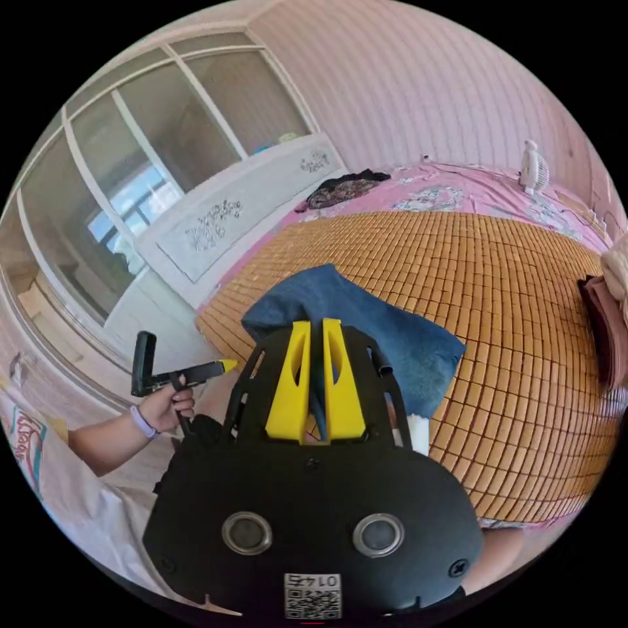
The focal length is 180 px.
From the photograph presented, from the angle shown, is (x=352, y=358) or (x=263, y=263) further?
(x=263, y=263)

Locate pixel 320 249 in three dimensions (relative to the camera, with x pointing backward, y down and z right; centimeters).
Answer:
(-64.3, -25.5, 1.7)

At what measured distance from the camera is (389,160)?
1.102m

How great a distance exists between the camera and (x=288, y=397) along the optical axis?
0.069m

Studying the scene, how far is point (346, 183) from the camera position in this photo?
2.977ft

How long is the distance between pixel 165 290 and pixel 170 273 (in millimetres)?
130

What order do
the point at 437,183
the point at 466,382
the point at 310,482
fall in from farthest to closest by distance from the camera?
1. the point at 437,183
2. the point at 466,382
3. the point at 310,482

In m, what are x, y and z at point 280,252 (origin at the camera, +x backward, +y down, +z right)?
(-0.791, -0.301, -0.163)

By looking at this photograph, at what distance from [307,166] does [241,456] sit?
160.5 cm

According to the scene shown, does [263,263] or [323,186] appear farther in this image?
[323,186]

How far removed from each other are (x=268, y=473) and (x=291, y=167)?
1506mm

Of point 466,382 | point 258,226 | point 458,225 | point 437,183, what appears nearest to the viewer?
point 466,382

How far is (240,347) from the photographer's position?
51.3 cm

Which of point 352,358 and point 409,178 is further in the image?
point 409,178

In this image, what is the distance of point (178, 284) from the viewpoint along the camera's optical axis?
2.609ft

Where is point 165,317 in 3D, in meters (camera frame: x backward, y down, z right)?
(-0.833, -0.010, -0.855)

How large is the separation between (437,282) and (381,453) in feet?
1.349

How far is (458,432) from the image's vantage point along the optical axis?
7.03 inches

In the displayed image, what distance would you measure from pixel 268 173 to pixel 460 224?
1.131 meters

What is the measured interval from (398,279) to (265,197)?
3.386 ft

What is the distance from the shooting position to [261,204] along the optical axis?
98.7cm

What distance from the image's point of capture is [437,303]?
32.0cm

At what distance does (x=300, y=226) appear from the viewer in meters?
0.900
